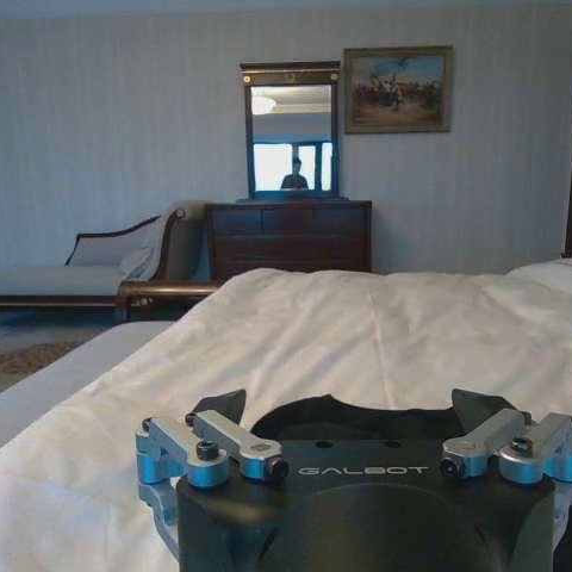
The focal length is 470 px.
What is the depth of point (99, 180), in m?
3.727
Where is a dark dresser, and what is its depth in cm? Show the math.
Location: (291, 235)
Edge pixels: (208, 242), (369, 233)
Size in the image = √((369 − 208)² + (242 − 233)²) = 161 px
True size ≈ 112.5 cm
Depth = focal length × true size ÷ size in the image = 470 × 112.5 ÷ 161 = 328.4 cm
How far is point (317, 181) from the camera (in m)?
3.641
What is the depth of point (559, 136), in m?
3.527
